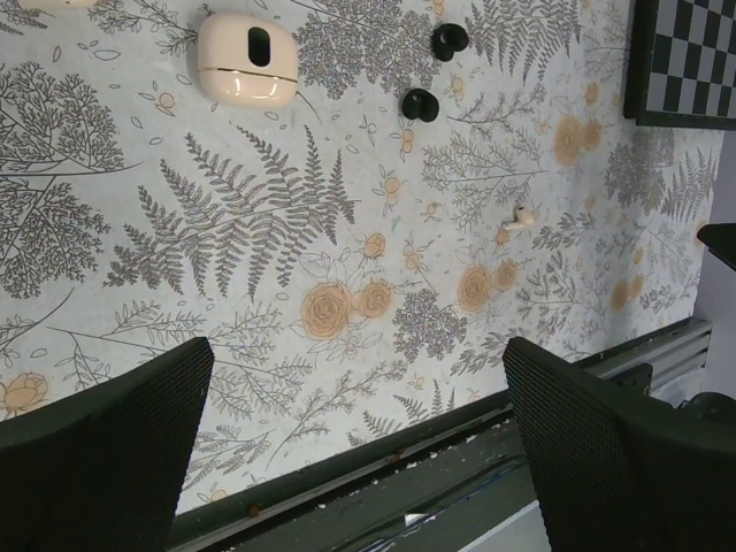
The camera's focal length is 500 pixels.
how far is it the lone white earbud @ column 521, row 215 to the surface at column 449, row 386
[m] Number only.
0.161
how far is it the surface at column 305, row 68 to the cream case @ column 245, row 58
[m] Number only.
0.053
how far is it the surface at column 423, row 421 to the surface at column 543, row 48
[m] Number only.
0.331
how far is it the surface at column 182, row 158 to the surface at column 285, row 173
[m] Number only.
0.061
In this photo, does the lone white earbud @ column 521, row 215 lie less than 0.19 m from the point the shot was taken from?
No
